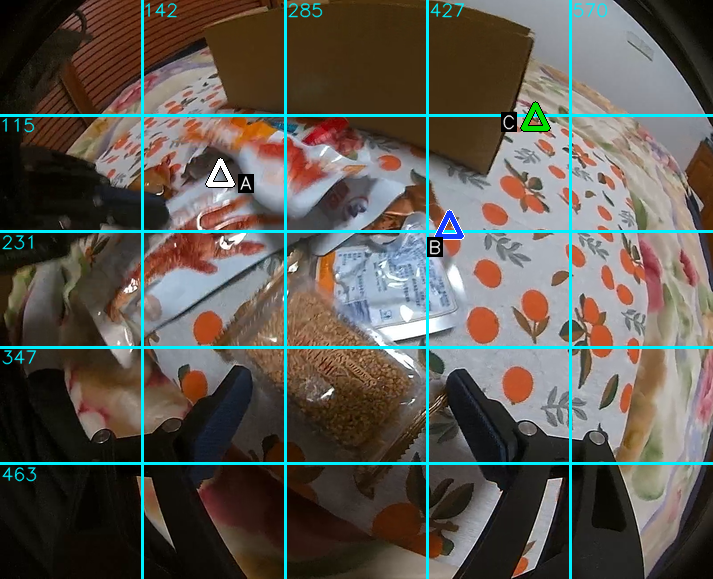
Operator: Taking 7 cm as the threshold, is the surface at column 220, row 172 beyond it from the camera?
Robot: yes
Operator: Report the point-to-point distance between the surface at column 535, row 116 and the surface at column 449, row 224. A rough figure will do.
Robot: The distance from the surface at column 535, row 116 to the surface at column 449, row 224 is 28 cm.
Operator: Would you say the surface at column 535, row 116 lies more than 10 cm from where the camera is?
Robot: yes
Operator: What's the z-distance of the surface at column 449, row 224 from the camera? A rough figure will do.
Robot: In camera coordinates, the surface at column 449, row 224 has a depth of 17 cm.
